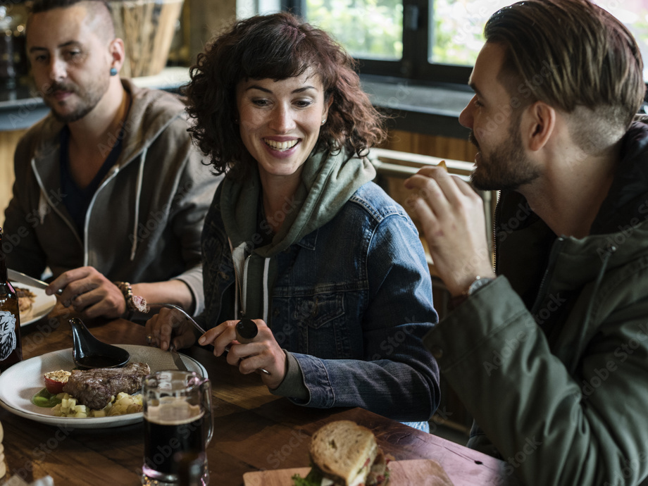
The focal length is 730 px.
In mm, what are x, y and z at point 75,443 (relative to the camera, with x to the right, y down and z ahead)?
(-372, 300, 1090)

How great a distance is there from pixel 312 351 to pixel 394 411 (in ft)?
0.86

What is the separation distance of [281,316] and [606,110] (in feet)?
2.52

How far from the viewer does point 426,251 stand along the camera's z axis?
2602 mm

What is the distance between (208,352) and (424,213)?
1.83 feet

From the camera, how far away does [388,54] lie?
335 centimetres

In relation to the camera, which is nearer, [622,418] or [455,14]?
[622,418]

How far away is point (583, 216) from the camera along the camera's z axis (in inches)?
47.2

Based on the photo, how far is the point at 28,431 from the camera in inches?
44.5

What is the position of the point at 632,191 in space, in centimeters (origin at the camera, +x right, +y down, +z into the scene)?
(45, -7, 107)

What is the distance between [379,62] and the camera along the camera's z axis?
3.35 m

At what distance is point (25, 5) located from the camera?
11.6 feet

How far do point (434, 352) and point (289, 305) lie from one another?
0.56 m

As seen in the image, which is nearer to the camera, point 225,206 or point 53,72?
point 225,206

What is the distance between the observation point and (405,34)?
126 inches

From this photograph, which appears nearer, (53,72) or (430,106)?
(53,72)

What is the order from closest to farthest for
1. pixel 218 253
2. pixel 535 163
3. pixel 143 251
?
pixel 535 163 → pixel 218 253 → pixel 143 251

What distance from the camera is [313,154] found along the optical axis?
1606 mm

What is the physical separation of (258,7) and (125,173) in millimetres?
1683

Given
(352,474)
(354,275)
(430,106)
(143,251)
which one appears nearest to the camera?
(352,474)

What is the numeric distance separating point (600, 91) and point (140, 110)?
1523 millimetres

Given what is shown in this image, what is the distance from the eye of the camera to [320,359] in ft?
4.19

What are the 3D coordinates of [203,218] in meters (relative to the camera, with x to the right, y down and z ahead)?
(-0.36, -0.07, 2.18)
